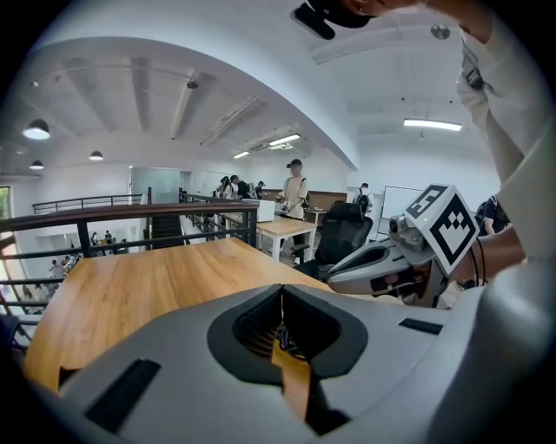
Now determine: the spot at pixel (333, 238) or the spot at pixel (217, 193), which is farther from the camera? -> The spot at pixel (217, 193)
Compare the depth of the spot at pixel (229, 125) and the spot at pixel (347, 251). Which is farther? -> The spot at pixel (229, 125)
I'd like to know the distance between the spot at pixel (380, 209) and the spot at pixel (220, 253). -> 407 centimetres
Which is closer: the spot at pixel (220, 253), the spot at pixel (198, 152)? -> The spot at pixel (220, 253)
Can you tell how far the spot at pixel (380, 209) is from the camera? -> 317 centimetres
